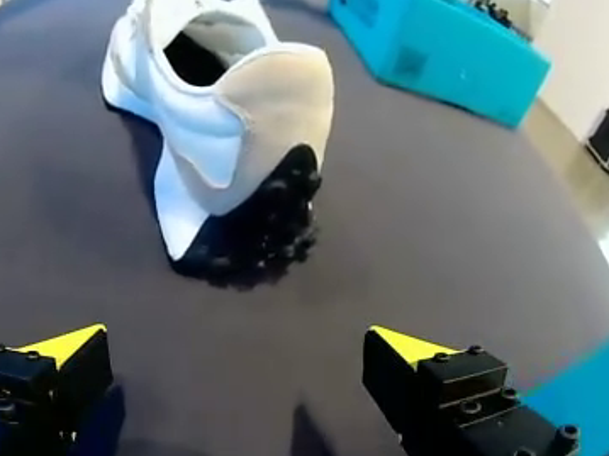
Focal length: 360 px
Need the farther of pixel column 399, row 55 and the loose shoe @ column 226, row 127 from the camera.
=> pixel column 399, row 55
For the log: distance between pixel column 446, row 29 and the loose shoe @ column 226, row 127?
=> around 0.408 m
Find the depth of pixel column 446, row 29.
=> around 0.397 m
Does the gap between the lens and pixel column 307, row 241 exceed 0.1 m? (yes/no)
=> yes
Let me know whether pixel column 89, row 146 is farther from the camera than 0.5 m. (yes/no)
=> no
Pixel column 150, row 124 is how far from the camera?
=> around 0.258 m
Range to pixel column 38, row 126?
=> around 0.218 m
